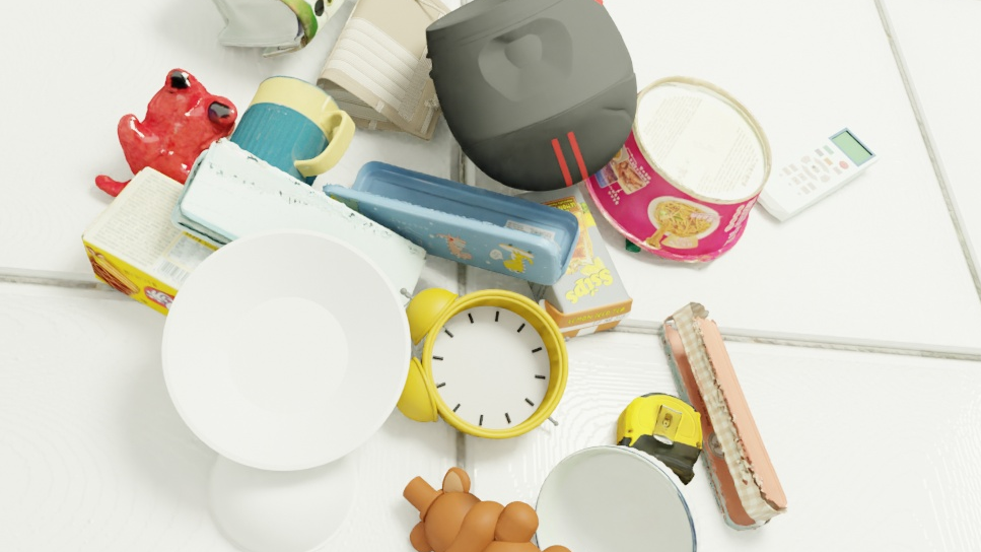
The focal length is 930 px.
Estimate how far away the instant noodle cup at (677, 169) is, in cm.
85.8
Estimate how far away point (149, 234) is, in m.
0.718
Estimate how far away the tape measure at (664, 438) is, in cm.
73.5
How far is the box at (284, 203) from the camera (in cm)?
73.6
